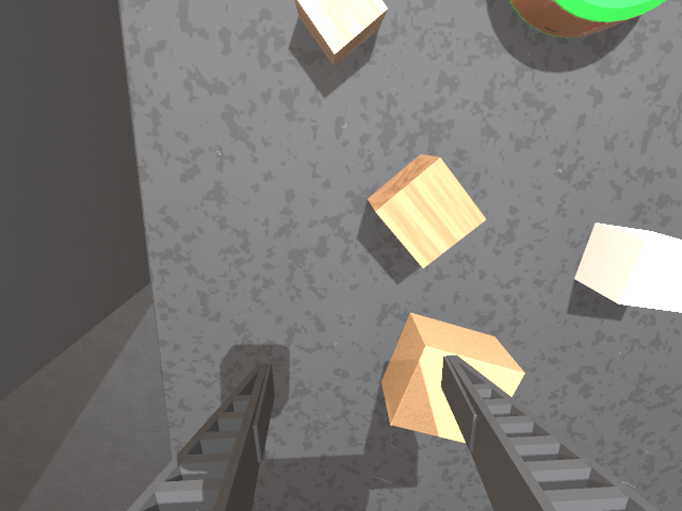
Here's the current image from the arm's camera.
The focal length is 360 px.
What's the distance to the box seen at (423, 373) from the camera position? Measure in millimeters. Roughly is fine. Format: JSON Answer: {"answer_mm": 204}
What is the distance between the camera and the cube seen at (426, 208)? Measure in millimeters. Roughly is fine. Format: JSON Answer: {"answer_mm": 177}
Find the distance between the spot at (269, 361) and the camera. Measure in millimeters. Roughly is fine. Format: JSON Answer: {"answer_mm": 247}
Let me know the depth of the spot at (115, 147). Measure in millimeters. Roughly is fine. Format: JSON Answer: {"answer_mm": 771}
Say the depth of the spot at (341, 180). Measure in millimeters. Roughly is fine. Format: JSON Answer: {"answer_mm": 211}
